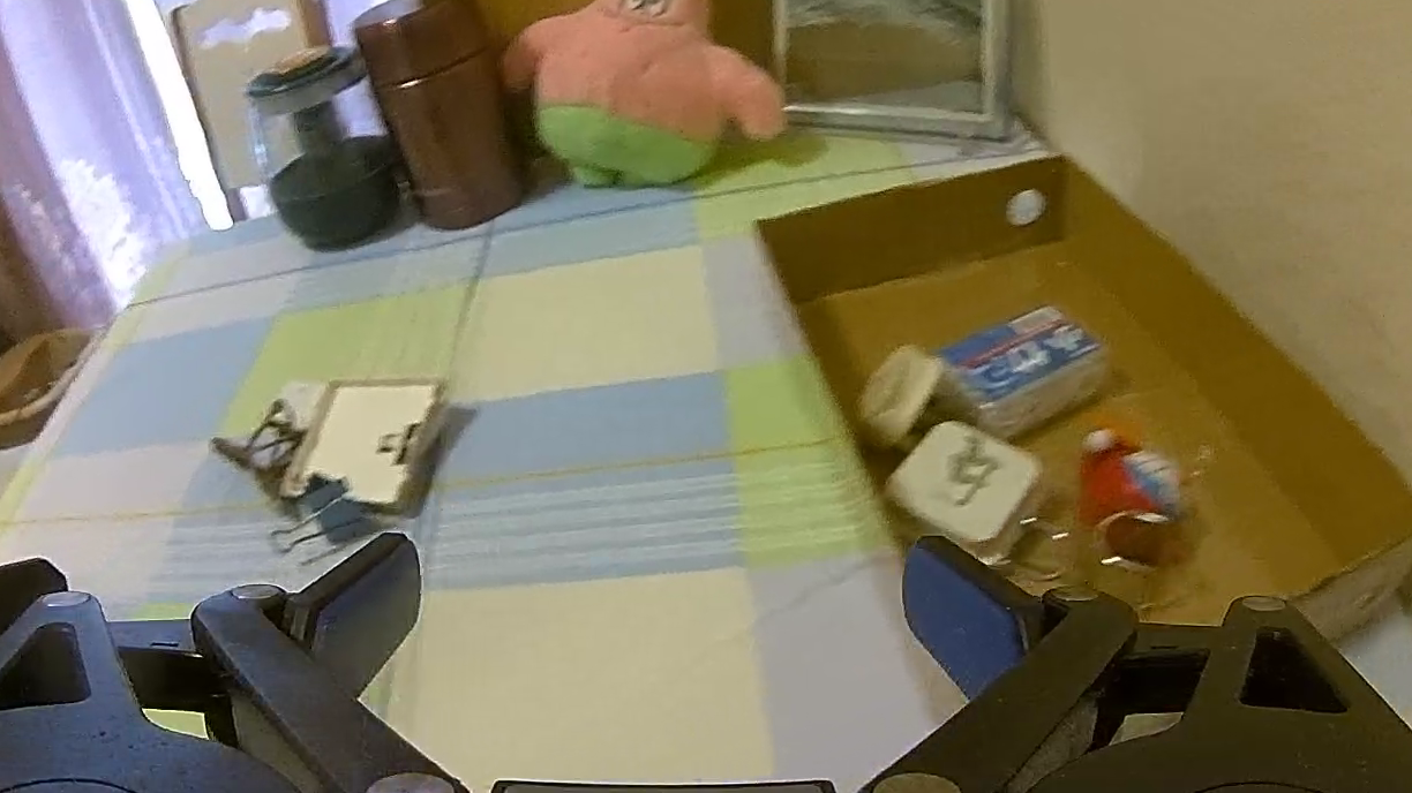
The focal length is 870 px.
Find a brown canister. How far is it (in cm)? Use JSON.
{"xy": [430, 54], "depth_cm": 64.1}
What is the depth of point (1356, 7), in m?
0.256
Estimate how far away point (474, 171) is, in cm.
69.6
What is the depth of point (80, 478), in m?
0.526
